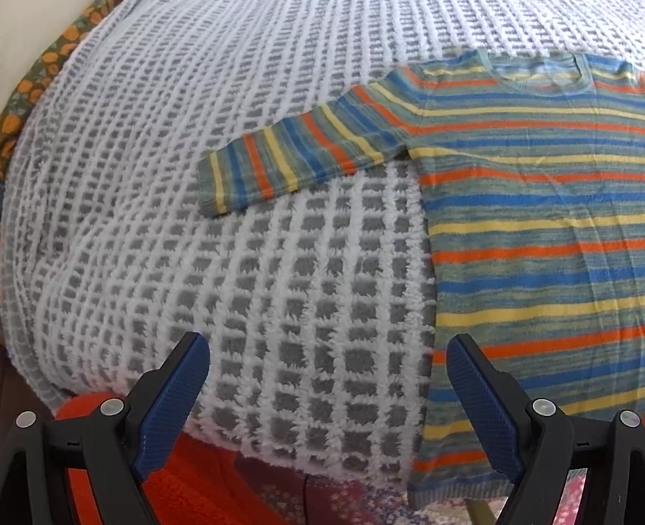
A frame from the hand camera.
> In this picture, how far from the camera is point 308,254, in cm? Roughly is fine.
About 30cm
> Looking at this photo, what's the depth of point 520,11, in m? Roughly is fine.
About 0.39m
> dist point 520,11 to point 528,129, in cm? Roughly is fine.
About 33cm
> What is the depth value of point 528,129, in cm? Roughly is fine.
About 29cm
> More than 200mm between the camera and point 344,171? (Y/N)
Y
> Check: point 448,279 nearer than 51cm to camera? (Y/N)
Y
